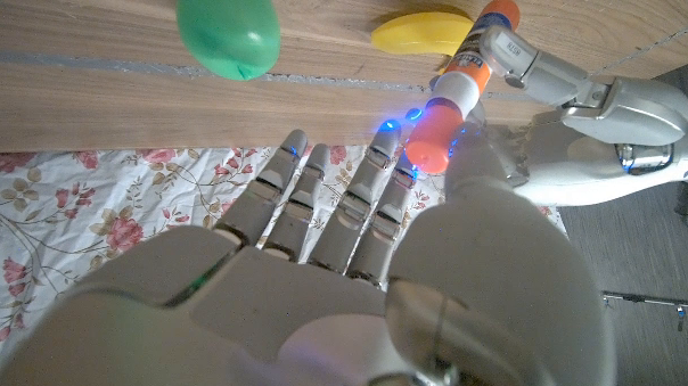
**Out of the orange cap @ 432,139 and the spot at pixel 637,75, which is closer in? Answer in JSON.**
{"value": "orange cap @ 432,139"}

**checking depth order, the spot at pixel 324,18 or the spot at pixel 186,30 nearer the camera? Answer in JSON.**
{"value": "spot at pixel 186,30"}

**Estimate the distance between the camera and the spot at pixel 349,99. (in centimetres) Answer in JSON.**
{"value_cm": 43.9}

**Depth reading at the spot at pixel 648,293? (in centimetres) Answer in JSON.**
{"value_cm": 131.0}

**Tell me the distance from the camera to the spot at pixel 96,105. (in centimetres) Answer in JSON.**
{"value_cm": 34.4}

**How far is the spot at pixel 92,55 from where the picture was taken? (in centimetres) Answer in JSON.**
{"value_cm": 26.5}

